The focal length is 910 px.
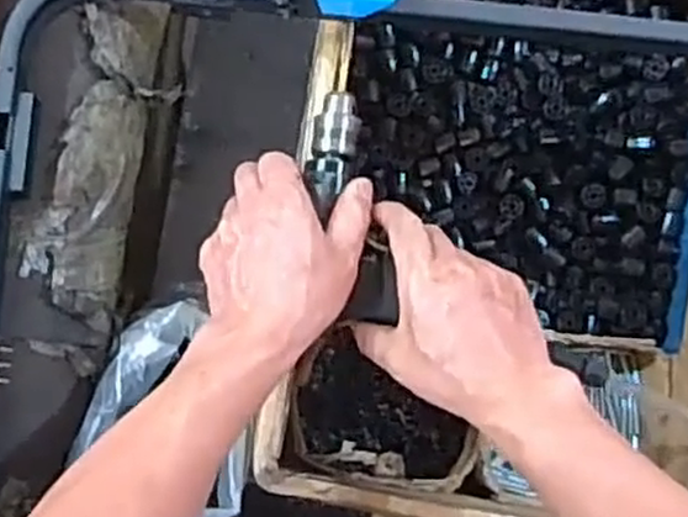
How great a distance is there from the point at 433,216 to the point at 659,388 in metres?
0.245

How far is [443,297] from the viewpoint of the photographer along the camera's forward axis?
0.576 metres

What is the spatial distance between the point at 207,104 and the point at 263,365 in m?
0.424

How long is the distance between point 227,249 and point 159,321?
0.399ft

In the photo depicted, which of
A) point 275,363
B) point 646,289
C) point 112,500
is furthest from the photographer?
point 646,289

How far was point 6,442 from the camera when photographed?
2.087ft

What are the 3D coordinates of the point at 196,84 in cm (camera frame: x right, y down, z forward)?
(-14.6, -16.9, 90.3)

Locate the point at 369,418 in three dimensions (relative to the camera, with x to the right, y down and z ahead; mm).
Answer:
(21, 140, 785)

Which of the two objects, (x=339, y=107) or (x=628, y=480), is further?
(x=339, y=107)

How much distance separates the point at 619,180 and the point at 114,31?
17.52 inches

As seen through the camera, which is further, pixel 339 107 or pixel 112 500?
pixel 339 107

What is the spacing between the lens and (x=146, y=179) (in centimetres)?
90.0

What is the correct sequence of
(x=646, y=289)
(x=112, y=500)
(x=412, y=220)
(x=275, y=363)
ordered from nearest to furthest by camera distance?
(x=112, y=500) → (x=275, y=363) → (x=412, y=220) → (x=646, y=289)

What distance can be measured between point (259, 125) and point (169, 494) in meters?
0.489

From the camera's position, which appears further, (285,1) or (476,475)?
(476,475)

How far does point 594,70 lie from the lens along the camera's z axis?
0.845 m

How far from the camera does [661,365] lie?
2.592 feet

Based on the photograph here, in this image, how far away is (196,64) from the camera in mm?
899

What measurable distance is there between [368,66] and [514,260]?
22.0 centimetres

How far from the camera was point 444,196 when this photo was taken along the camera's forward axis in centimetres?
84.9

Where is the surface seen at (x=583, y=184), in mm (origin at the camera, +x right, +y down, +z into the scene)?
(208, -62, 823)

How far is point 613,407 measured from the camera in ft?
2.707

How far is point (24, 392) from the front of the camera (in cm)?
64.9
